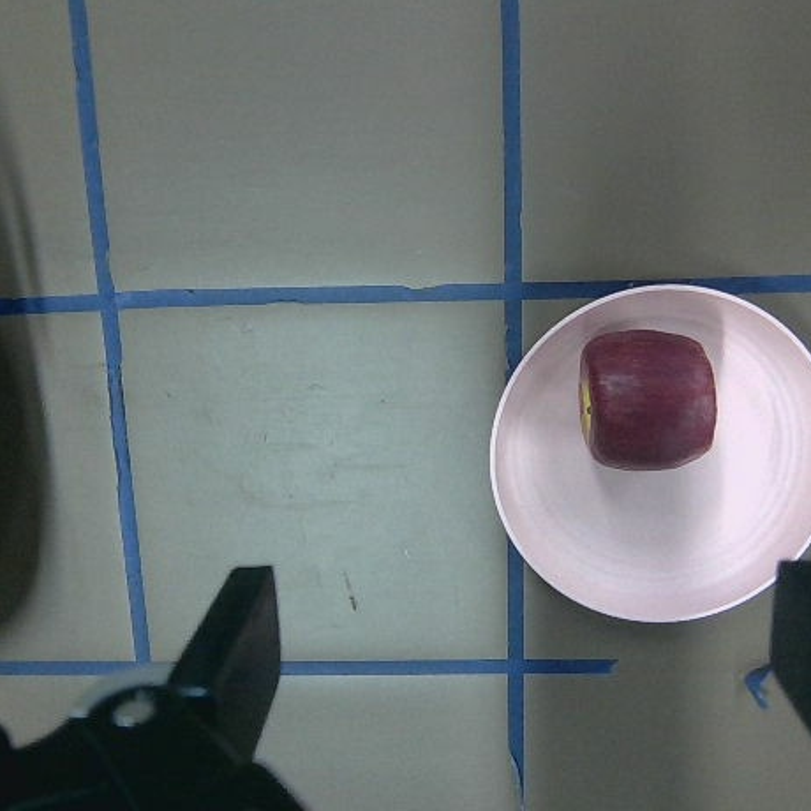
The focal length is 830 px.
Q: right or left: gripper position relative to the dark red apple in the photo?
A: left
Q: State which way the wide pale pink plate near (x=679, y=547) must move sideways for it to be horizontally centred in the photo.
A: left
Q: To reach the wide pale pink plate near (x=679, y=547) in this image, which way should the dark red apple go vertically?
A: down
